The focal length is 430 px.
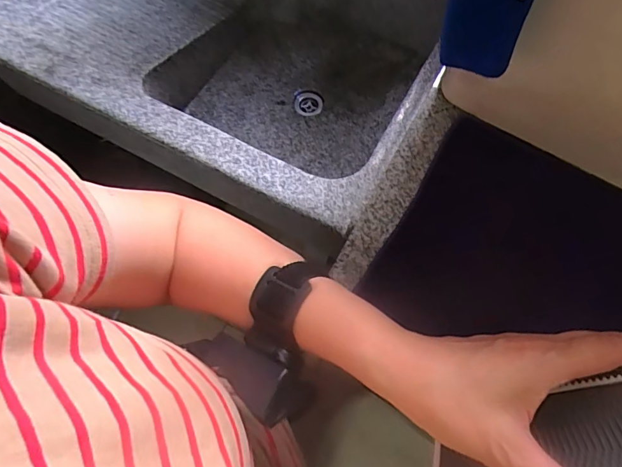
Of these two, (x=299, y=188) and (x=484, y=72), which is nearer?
(x=484, y=72)

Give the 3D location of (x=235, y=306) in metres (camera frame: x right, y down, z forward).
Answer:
(-0.049, 0.048, 0.309)

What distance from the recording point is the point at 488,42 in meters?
0.31

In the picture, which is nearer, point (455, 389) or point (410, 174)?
point (455, 389)

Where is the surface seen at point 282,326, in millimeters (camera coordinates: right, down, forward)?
(-16, 58, 286)

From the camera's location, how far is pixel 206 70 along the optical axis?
0.83 metres

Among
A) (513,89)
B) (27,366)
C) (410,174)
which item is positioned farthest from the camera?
(410,174)

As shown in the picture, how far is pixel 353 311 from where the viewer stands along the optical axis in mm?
269

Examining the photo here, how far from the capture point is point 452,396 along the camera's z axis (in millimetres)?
226

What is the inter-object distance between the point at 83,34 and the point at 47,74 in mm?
105

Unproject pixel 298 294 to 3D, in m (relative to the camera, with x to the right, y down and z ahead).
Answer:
(-0.006, 0.038, 0.286)

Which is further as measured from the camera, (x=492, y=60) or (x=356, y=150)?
(x=356, y=150)

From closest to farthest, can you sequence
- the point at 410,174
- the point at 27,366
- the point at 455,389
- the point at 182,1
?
1. the point at 27,366
2. the point at 455,389
3. the point at 410,174
4. the point at 182,1

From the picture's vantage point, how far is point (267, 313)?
0.29 meters

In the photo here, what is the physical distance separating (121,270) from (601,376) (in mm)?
283

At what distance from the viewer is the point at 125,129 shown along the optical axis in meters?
0.65

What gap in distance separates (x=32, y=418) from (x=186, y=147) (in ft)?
1.60

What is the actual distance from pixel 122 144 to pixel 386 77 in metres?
0.52

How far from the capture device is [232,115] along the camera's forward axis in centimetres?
84.9

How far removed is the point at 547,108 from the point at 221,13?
2.032 feet

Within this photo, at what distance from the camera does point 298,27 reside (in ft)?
2.92

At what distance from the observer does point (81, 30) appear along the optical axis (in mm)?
716

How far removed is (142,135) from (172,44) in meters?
0.20
